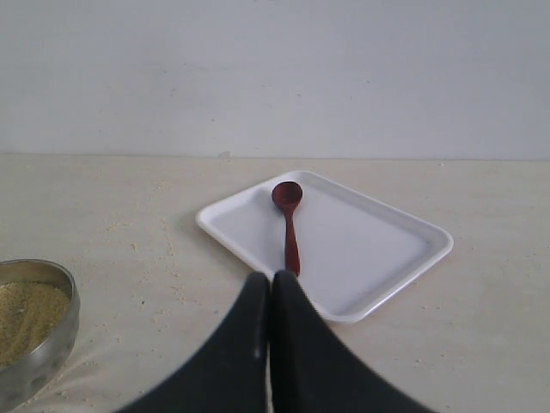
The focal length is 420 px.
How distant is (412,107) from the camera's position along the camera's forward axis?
0.63 m

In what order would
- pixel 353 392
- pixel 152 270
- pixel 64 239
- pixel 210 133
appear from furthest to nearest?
pixel 210 133 > pixel 64 239 > pixel 152 270 > pixel 353 392

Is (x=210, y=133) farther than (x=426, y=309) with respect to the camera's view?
Yes

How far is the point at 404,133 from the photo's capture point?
649 mm

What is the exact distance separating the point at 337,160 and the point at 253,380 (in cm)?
63.0

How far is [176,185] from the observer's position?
64.0cm

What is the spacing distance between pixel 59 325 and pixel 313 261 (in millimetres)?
248

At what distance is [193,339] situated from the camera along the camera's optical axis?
1.227 ft

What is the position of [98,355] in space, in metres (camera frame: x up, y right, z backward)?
(-0.142, -0.149, -0.365)

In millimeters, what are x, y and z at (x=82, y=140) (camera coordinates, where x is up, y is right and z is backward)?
(86, -338, -758)

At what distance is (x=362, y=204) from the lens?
0.55m

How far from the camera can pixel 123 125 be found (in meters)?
0.73

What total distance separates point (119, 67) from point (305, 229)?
40.5cm

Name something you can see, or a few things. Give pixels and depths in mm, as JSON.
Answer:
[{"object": "wooden spoon", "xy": [290, 227], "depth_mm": 502}, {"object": "tray", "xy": [369, 249], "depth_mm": 468}]

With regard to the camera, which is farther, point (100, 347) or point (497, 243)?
point (497, 243)

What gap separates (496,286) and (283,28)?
0.42 metres

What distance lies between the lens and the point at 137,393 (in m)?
0.33

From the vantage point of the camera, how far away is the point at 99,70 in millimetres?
683
